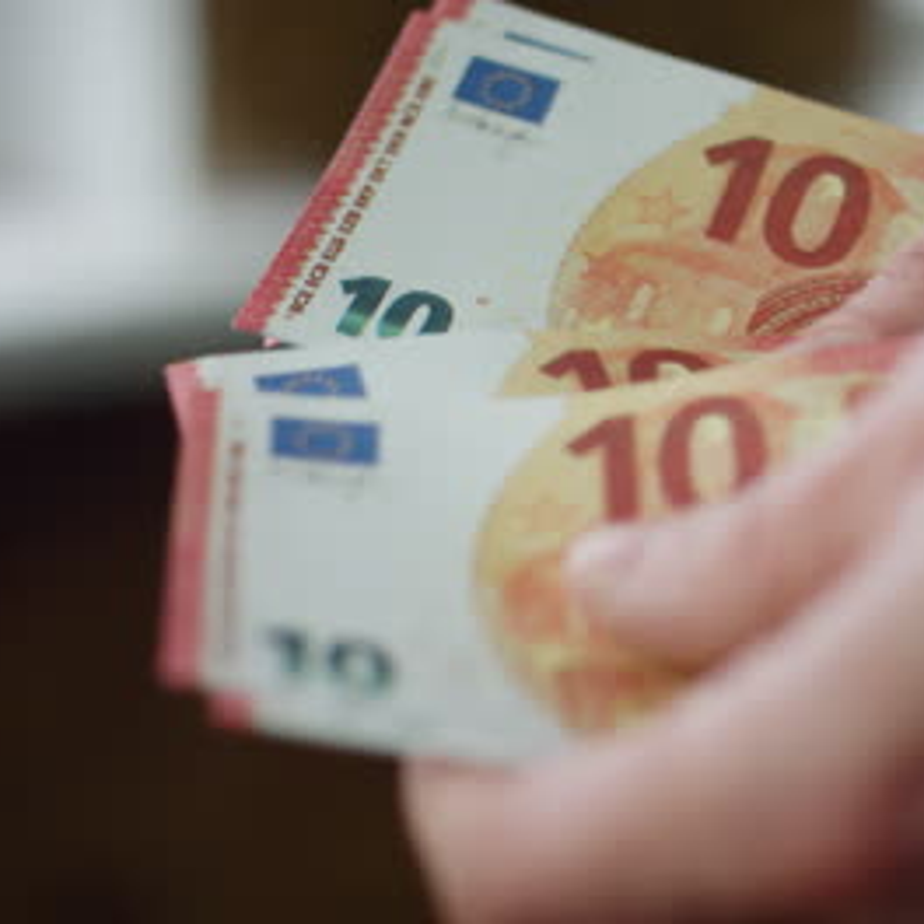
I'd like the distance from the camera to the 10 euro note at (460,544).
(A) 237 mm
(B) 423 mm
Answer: B
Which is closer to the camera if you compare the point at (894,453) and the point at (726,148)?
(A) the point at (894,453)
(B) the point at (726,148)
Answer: A
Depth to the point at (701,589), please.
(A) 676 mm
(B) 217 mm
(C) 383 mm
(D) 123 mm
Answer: C
